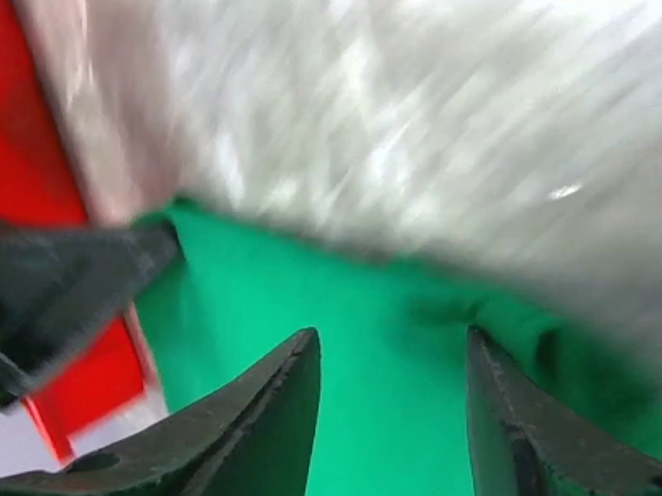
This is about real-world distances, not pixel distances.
### How much is the distance from point 355,306 to point 488,399?
~10.0 cm.

### Find the distance between point 355,306 and the camera.
~19.9 cm.

### closer to camera: point 409,350 or point 170,5?
Point 409,350.

### what depth is point 101,13 at
~30.2 cm.

### Could you estimate how far point 344,28 is from the camera?
~16.4 cm.

### So how far away from us is point 488,399 in this picture?
~10.0 cm.

### Please give distance of point 101,13 from point 170,5.
~7.7 cm.

### What distance is point 110,309 from the camera at?
~28.7 cm.

